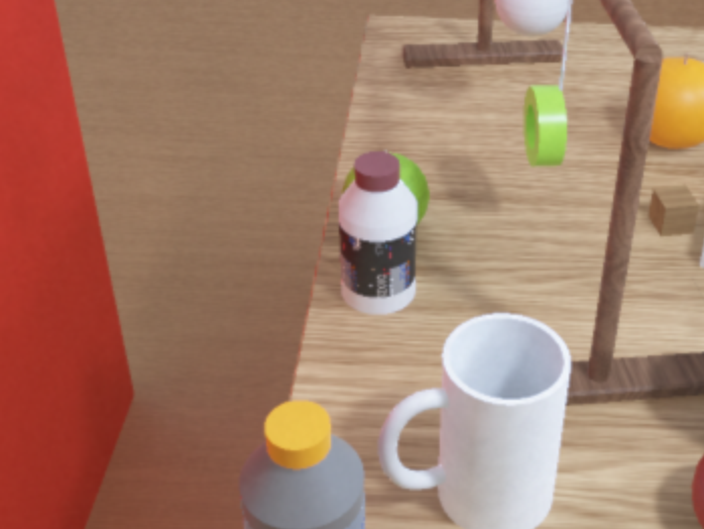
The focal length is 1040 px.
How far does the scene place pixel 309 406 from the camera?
498 mm

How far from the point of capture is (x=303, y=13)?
8.088 ft

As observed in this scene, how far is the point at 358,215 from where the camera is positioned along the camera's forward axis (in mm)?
682

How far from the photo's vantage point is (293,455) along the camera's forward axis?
0.480m

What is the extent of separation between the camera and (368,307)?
0.725 meters

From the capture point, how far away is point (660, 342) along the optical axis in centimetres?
69.7

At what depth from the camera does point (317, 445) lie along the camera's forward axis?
0.481 meters

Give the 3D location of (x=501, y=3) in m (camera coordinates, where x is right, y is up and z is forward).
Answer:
(0.113, 0.199, 0.770)

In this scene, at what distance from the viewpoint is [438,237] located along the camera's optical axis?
79.2cm

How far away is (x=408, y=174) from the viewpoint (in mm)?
760
